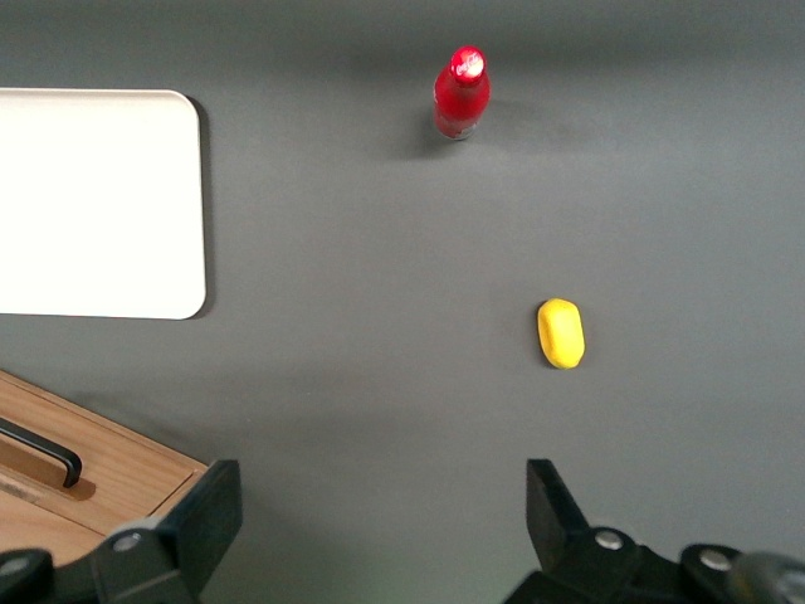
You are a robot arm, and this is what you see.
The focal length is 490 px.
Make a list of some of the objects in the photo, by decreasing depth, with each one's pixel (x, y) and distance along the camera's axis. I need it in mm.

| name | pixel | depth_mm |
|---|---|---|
| white rectangular tray | [101, 210] | 571 |
| yellow oval object | [559, 320] | 529 |
| wooden drawer box | [126, 476] | 523 |
| red bottle | [462, 91] | 398 |

